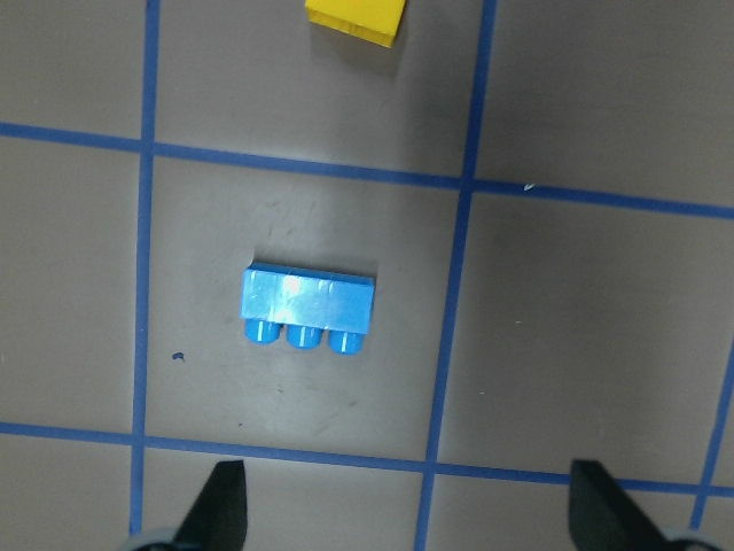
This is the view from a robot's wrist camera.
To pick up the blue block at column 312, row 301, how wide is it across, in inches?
around 2.4 in
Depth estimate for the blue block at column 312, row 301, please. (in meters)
around 0.390 m
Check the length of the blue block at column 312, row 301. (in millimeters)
around 94 mm
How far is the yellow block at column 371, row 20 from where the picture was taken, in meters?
around 0.355 m
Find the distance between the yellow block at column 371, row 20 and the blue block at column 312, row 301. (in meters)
around 0.197 m
